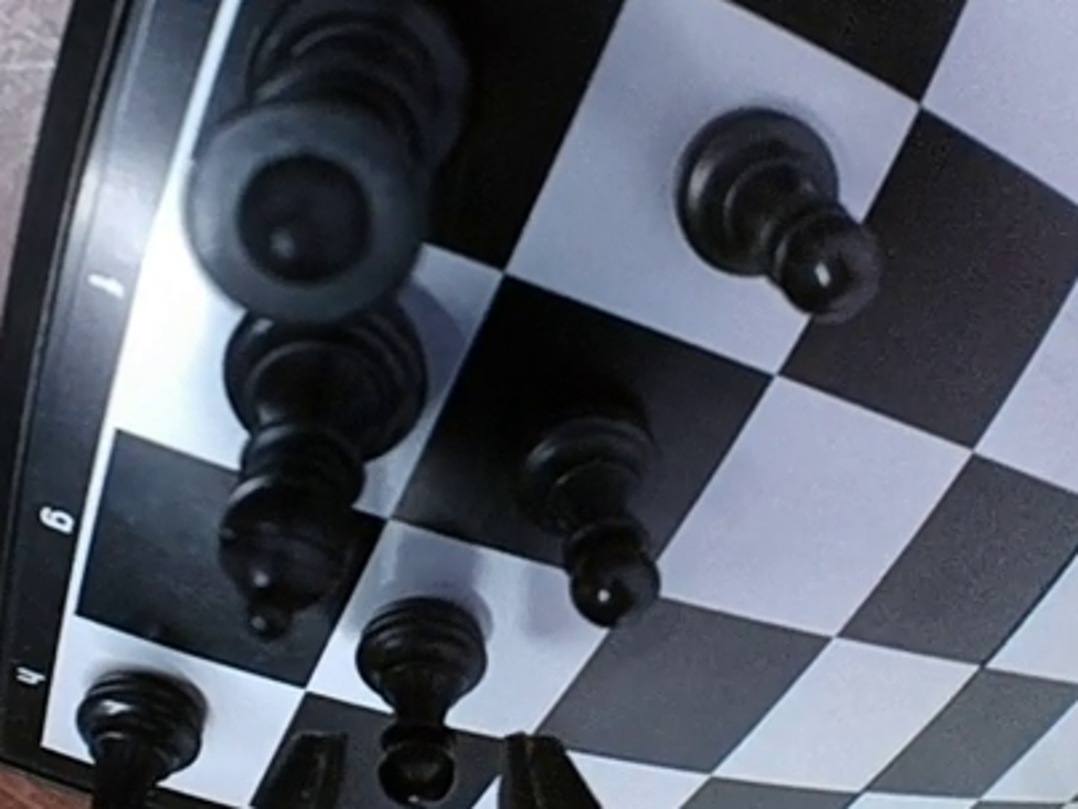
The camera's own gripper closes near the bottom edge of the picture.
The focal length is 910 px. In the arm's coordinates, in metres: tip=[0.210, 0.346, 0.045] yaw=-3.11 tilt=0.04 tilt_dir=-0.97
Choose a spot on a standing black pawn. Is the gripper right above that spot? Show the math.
Standing black pawn: at (420, 690)
Where the gripper would land: (425, 780)
Error right in the picture ≈ -0.001 m
Error up in the picture ≈ 0.008 m
Picture right, in the arm's axes = (cos(yaw), sin(yaw)) = (cos(-3.11), sin(-3.11)) = (-1.000, -0.032)
Picture up, in the arm's axes = (-sin(yaw), cos(yaw)) = (0.032, -1.000)
Move = error right × picture right + error up × picture up = -0.001 × (-1.000, -0.032) + 0.008 × (0.032, -1.000) = (0.001, -0.008) m
Target = tip + move = (0.210, 0.346) + (0.001, -0.008) = (0.211, 0.338) m
Distance to move = √(0.001² + (-0.008)²) = 0.008 m
Lined up (within 0.02 m)? 0.008 < 0.02, so yes
